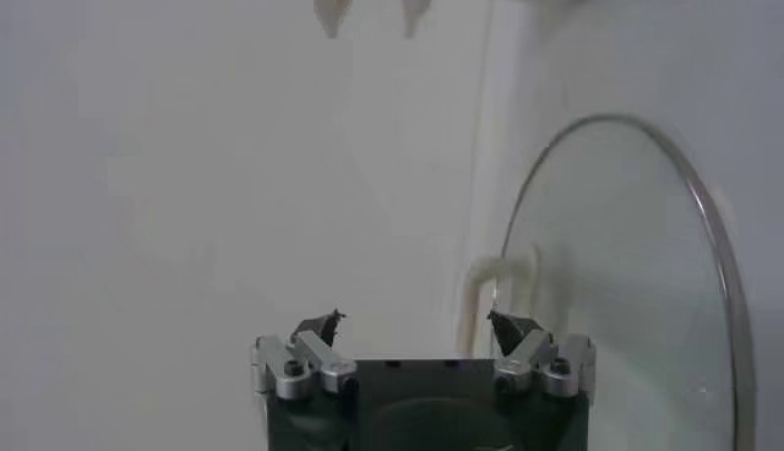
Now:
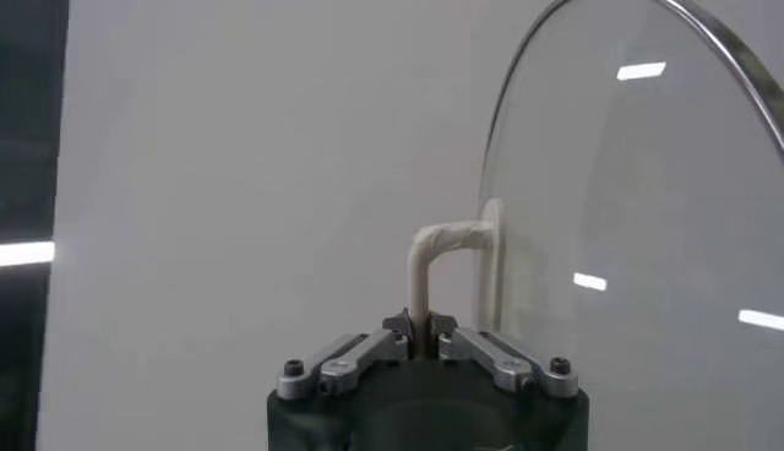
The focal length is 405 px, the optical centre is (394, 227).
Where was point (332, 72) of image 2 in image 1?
out of view
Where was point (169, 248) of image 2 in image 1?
out of view
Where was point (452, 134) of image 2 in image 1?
[140, 43]
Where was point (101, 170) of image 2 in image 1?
out of view
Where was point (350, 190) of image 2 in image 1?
[34, 99]
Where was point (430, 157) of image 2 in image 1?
[119, 65]
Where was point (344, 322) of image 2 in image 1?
[38, 233]
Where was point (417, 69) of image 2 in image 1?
out of view
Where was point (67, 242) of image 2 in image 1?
out of view
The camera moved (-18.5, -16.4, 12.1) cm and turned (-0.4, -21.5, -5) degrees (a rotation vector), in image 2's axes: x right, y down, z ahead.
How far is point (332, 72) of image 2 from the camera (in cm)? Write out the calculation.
In image 1: out of view, so can't triangulate
Depth by eye ≈ 59.7 cm
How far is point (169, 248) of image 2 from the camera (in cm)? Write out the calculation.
In image 1: out of view, so can't triangulate
Depth by eye ≈ 69.4 cm
